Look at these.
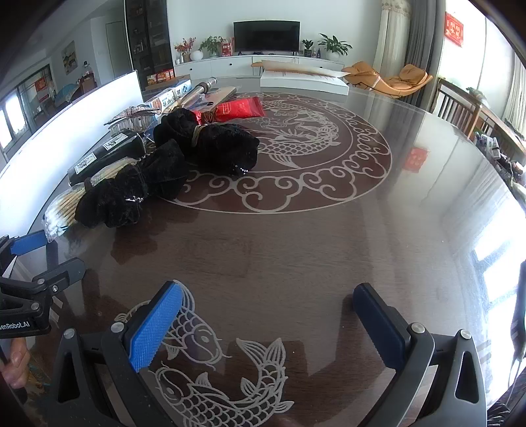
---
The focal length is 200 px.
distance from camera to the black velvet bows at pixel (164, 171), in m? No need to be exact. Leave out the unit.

0.14

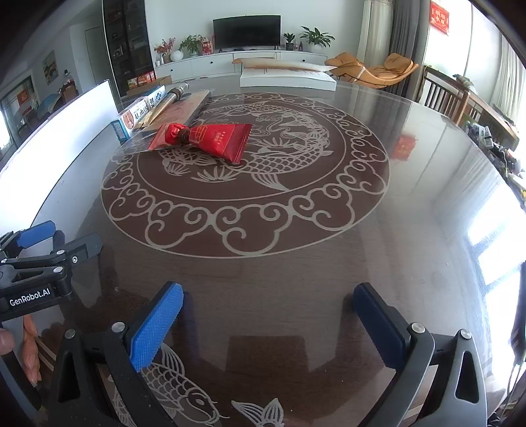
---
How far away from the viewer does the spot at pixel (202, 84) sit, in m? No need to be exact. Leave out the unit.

0.39

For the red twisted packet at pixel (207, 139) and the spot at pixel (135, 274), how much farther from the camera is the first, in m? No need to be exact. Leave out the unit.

0.05

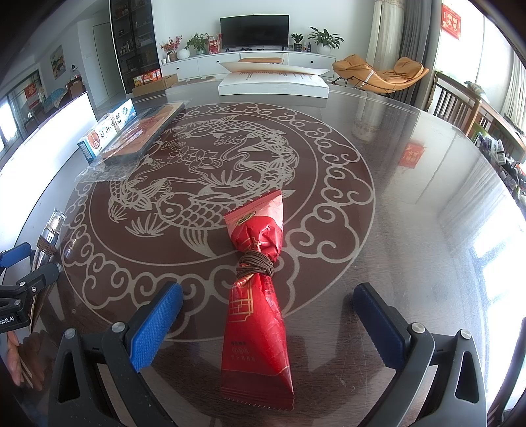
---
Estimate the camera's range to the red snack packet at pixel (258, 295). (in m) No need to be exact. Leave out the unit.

0.09

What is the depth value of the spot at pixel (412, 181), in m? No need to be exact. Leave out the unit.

0.18

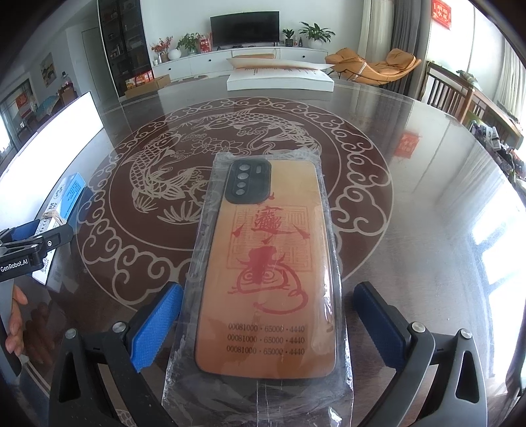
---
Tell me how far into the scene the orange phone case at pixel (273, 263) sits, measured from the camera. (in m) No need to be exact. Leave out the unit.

0.10

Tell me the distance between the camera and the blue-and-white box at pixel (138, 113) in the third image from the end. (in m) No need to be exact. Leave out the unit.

0.24

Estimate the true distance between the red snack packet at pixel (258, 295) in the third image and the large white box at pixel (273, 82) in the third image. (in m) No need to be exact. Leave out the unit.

0.36

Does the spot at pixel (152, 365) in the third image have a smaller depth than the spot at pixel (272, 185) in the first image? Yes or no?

Yes

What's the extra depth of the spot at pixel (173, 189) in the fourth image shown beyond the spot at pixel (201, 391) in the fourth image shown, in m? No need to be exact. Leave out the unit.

0.11

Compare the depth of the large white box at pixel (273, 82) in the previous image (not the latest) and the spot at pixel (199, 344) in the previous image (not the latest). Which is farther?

large white box at pixel (273, 82) in the previous image (not the latest)

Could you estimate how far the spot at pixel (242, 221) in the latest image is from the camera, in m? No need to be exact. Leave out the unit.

0.11

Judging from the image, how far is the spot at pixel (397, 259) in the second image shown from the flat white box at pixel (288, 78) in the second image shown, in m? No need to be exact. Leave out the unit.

0.40

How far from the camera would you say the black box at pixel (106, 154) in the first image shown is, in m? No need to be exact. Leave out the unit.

0.16

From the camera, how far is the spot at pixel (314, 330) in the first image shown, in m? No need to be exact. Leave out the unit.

0.10

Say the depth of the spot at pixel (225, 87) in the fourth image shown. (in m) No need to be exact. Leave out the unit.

0.34

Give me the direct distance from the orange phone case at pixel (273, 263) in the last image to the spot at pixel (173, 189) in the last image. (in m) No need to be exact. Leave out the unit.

0.12

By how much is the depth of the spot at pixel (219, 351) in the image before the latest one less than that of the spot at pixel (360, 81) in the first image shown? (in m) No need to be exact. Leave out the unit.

1.33

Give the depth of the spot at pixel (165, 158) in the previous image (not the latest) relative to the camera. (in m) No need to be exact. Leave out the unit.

0.20

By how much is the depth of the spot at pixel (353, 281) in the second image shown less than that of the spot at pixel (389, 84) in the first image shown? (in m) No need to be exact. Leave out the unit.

1.24

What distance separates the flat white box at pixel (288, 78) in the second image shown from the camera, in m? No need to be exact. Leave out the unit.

0.34

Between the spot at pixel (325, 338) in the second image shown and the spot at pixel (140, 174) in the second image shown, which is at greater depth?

spot at pixel (140, 174) in the second image shown

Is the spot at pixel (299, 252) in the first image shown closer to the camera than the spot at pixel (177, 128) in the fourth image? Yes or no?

Yes

